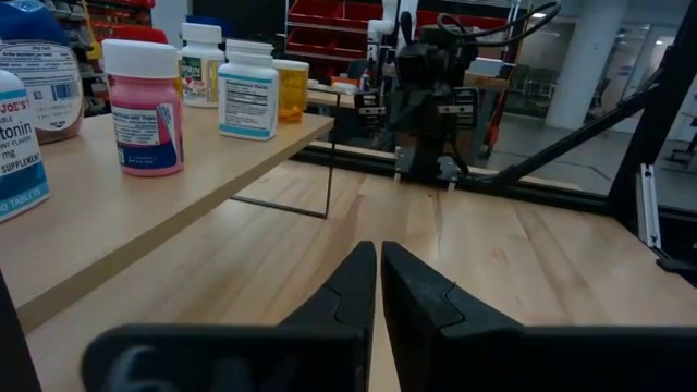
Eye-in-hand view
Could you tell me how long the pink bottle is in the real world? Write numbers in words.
Eight centimetres
